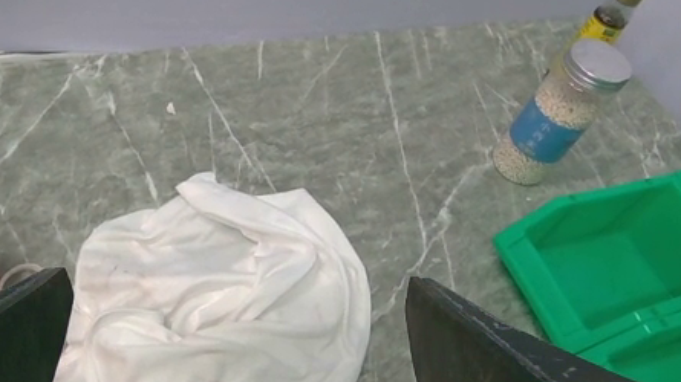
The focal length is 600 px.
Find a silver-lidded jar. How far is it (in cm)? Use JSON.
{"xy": [591, 74], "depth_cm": 50.9}
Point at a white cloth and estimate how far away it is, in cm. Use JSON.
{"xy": [218, 341], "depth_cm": 44.8}
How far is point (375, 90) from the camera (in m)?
0.674
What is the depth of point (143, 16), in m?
0.635
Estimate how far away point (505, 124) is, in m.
0.676
